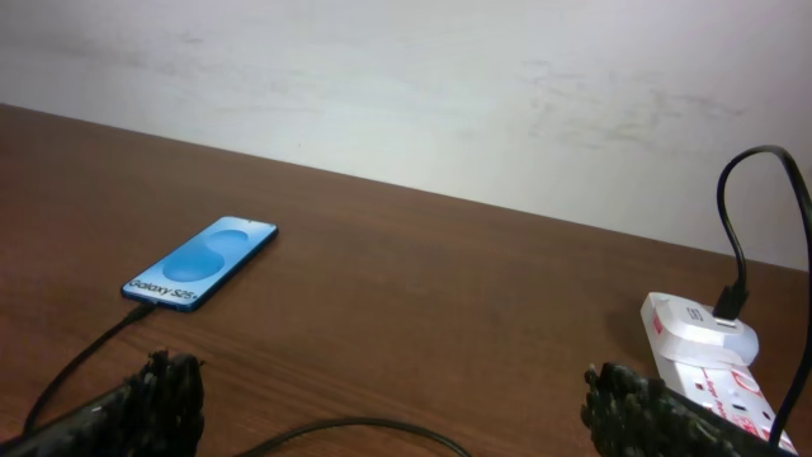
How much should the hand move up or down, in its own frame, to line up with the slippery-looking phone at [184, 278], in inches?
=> 5.2 inches down
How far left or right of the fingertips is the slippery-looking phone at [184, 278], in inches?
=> 8.1 inches to the left
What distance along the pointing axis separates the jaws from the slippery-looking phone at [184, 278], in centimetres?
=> approximately 25.5 centimetres
